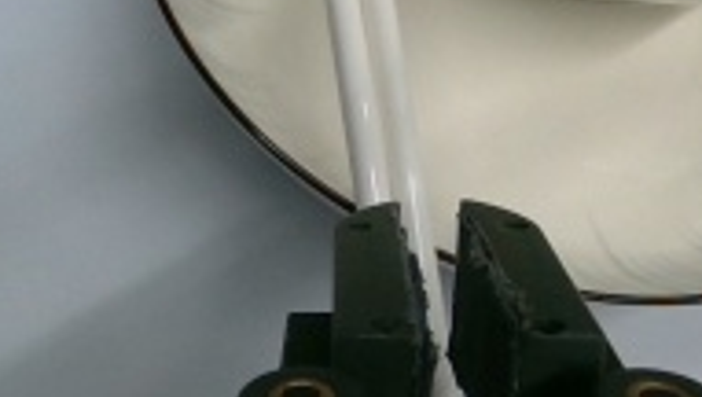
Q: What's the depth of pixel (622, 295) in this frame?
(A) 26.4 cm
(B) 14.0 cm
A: B
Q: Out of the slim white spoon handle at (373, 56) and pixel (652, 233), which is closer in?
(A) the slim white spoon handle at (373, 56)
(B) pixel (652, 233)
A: A
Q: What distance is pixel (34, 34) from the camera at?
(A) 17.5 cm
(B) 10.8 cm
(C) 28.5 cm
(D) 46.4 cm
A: A
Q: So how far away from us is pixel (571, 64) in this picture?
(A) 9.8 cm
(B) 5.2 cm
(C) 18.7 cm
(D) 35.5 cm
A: C
